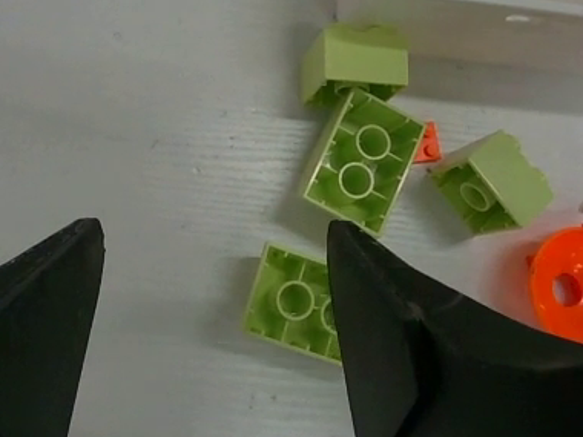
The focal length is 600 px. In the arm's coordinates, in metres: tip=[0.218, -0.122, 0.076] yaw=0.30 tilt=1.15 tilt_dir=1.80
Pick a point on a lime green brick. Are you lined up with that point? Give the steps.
Lime green brick: pixel (289, 312)
Where the gripper would land if it went straight down: (197, 263)
Error right in the image ≈ 0.029 m
Error up in the image ≈ -0.017 m
Image right, in the arm's axes = (cos(yaw), sin(yaw)) = (cos(0.30), sin(0.30)) = (0.955, 0.296)
Image up, in the arm's axes = (-sin(yaw), cos(yaw)) = (-0.296, 0.955)
Move = error right × image right + error up × image up = 0.029 × (0.955, 0.296) + (-0.017) × (-0.296, 0.955) = (0.033, -0.008) m
Goal = tip + move = (0.218, -0.122) + (0.033, -0.008) = (0.251, -0.130) m
Distance to move = √(0.033² + (-0.008)²) = 0.034 m
Lined up (within 0.02 m)? 0.034 ≥ 0.02, so no
